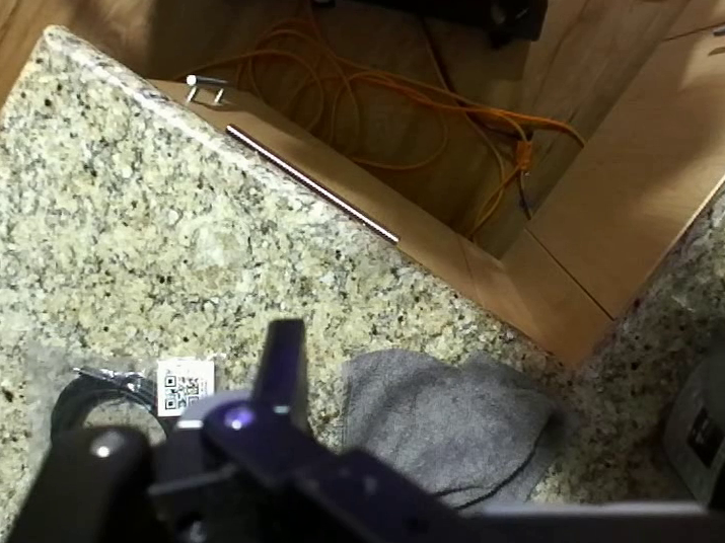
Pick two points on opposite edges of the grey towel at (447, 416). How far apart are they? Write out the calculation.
True span ≈ 21.2 cm
Opposite edges: (349, 360), (544, 473)
Span in the image = √((544 − 349)² + (473 − 360)²) = 225 px
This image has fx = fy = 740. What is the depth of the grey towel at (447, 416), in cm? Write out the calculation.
Depth = focal length × true span ÷ span in the image = 740 × 21.2 ÷ 225 = 69.7 cm
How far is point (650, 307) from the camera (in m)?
0.66
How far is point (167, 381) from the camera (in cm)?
67.2
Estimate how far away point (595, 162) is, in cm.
128.9
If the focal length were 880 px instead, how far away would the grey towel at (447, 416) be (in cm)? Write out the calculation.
Depth = focal length × true span ÷ span in the image = 880 × 21.2 ÷ 225 = 82.9 cm
